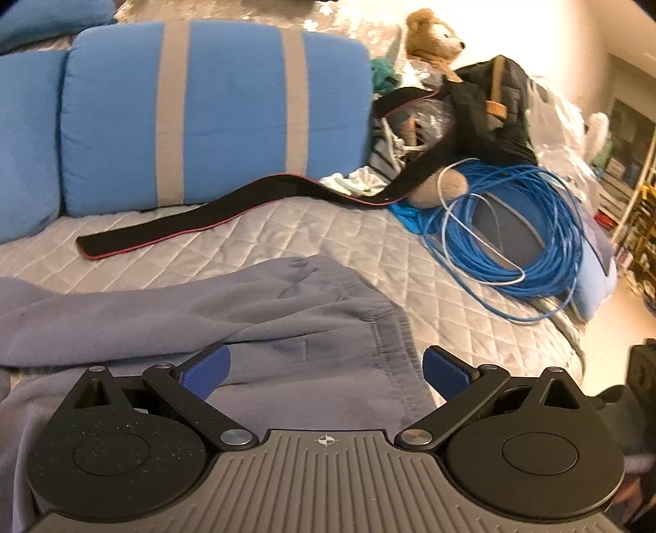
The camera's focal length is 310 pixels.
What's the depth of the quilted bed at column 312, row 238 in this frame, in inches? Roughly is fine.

17 in.

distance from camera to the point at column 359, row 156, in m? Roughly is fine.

0.58 m.

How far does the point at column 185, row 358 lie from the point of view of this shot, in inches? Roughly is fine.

8 in.

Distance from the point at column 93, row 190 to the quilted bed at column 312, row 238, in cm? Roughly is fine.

36 cm.

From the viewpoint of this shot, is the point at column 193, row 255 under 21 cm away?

No.

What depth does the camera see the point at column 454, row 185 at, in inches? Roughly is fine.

21 in.

